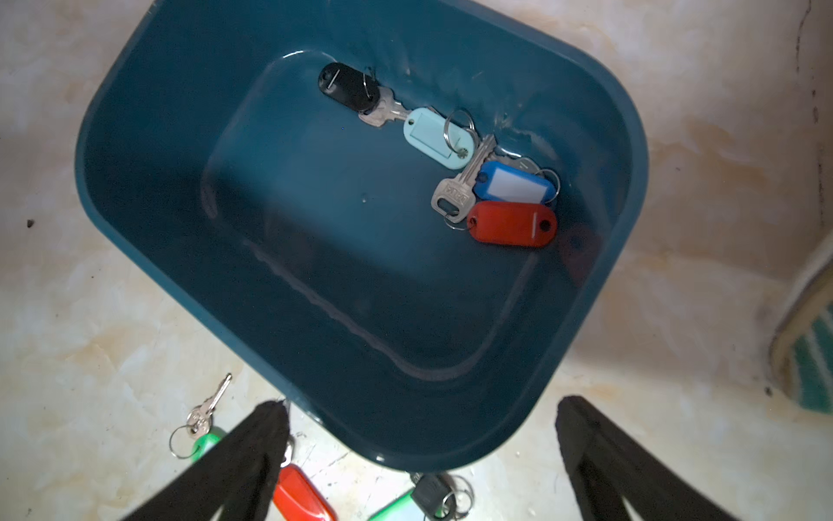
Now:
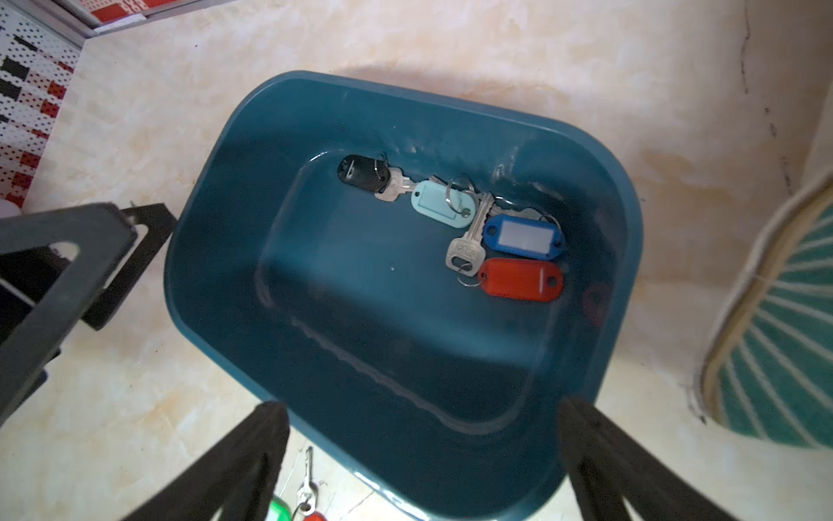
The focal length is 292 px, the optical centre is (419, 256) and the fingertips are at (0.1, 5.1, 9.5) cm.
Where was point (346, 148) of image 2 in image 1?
[329, 53]
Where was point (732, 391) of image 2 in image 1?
[812, 364]
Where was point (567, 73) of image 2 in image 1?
[618, 16]
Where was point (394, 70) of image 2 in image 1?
out of view
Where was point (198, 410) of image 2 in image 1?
[149, 348]
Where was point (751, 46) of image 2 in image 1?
[810, 22]
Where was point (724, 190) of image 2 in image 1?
[759, 170]
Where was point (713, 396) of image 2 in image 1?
[786, 368]
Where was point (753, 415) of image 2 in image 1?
[831, 390]
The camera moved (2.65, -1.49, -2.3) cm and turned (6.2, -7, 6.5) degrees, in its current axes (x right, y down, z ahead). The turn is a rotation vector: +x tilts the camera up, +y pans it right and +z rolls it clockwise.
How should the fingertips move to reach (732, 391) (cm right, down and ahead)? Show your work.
Match in image 1: (812, 364)
Lens distortion: small
Corrected for the turn = (812, 364) rotated by (-6.2, 7, -6.5) degrees = (972, 369)
Parallax in x = 972 − 732 = 240 px
Pixels from centre = 972 − 419 = 553 px
Depth = (focal length × move right − pixels from centre × move ahead) / parallax = (292 × 2.65 − 553 × (-2.3)) / 240 = (773.8 − (-1271.9)) / 240 = 2045.7 / 240 = 8.5 cm
Right of the camera ≈ 9.1 cm
Down from the camera ≈ 3.7 cm
From the fingertips = (right, down, depth) − fingertips = (9.1, 3.7, 8.5) − (0.1, 5.1, 9.5) = (9.0, -1.4, -1.0) cm
Between the fingers? no
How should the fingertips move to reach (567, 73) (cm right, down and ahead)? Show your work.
Match in image 1: (618, 16)
Lens distortion: small
Corrected for the turn = (618, 16) rotated by (-6.2, 7, -6.5) degrees = (627, 25)
Parallax in x = 627 − 567 = 60 px
Pixels from centre = 627 − 419 = 208 px
Depth = (focal length × move right − pixels from centre × move ahead) / parallax = (292 × 2.65 − 208 × (-2.3)) / 60 = (773.8 − (-478.4)) / 60 = 1252.2 / 60 = 20.9 cm
Right of the camera ≈ 10.7 cm
Down from the camera ≈ -12.2 cm
From the fingertips = (right, down, depth) − fingertips = (10.7, -12.2, 20.9) − (0.1, 5.1, 9.5) = (10.6, -17.3, 11.4) cm
Between the fingers? no
